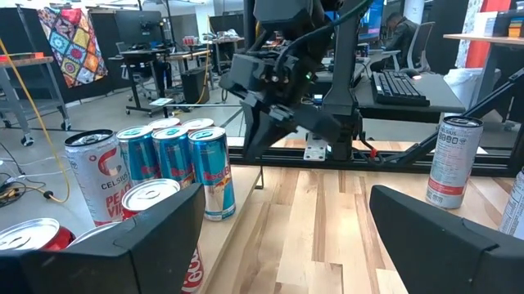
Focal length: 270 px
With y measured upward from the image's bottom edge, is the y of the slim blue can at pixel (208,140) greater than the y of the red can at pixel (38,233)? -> Yes
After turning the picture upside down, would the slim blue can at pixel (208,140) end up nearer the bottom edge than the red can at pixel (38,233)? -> Yes
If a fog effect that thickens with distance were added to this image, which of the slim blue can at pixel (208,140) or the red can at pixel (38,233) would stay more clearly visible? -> The red can
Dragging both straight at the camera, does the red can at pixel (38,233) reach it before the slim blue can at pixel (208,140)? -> Yes
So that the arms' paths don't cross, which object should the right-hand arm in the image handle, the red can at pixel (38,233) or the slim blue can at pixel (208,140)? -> The slim blue can
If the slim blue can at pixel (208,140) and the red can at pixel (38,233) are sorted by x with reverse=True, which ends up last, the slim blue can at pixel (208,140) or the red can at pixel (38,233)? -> The red can
